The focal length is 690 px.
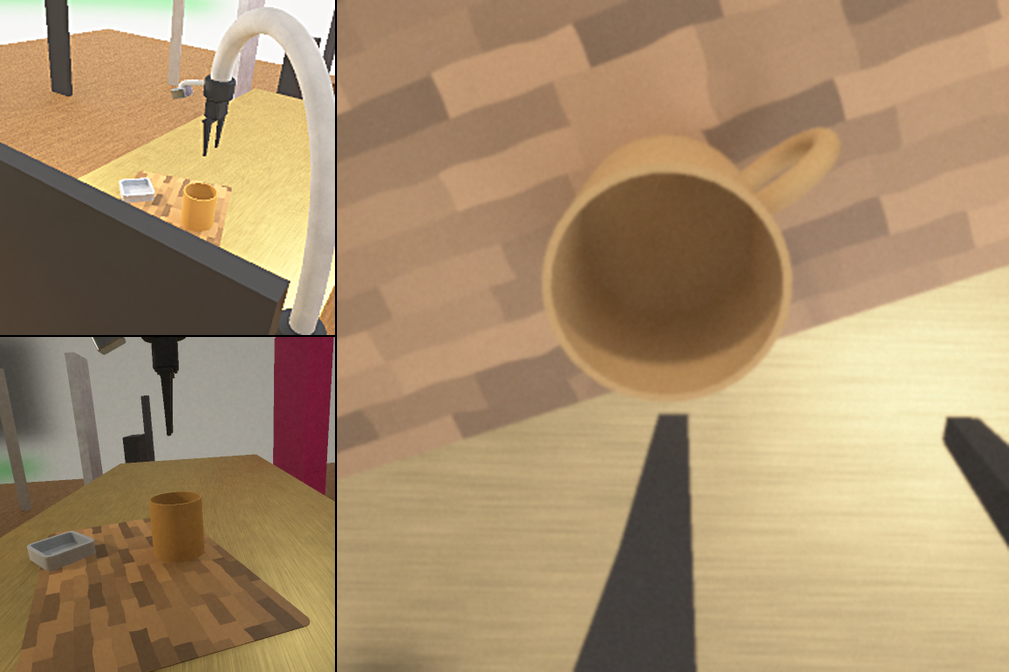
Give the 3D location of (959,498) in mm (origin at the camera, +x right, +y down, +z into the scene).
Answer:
(160, 91, 382)

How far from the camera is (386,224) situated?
0.322 meters

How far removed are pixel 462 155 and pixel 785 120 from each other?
5.72 inches

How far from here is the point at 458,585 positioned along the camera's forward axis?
0.399 meters

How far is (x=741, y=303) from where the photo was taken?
0.979 feet

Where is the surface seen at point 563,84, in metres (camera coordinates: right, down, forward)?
(-0.047, -0.109, 0.300)

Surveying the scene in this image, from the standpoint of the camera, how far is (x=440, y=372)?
1.145 ft

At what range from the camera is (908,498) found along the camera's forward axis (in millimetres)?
381

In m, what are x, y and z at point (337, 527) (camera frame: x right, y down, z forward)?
(-0.185, 0.106, 0.384)

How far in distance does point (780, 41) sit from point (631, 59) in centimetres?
6.4

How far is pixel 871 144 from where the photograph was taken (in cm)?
31.0

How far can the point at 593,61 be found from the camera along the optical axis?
29.6cm

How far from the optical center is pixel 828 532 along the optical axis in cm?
38.9

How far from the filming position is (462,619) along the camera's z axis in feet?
1.340
